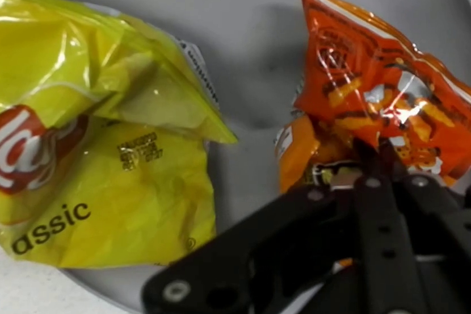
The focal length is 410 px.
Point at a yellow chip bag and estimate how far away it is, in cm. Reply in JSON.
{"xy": [146, 193], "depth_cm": 18.7}
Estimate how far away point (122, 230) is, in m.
0.184
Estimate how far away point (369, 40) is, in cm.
14.9
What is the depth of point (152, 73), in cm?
15.2
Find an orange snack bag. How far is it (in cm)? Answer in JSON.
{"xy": [407, 91], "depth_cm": 15.2}
